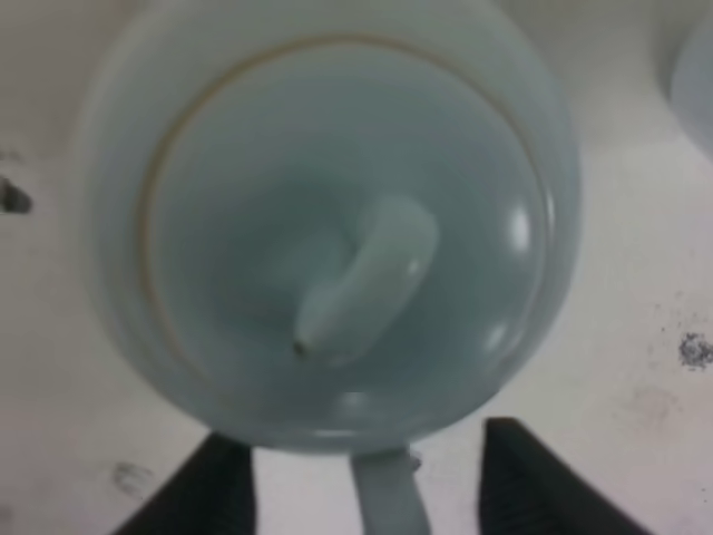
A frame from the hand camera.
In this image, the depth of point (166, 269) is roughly 8 cm.
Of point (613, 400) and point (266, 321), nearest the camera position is point (266, 321).
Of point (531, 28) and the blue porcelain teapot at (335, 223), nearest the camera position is the blue porcelain teapot at (335, 223).
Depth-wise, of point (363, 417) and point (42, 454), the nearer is point (363, 417).
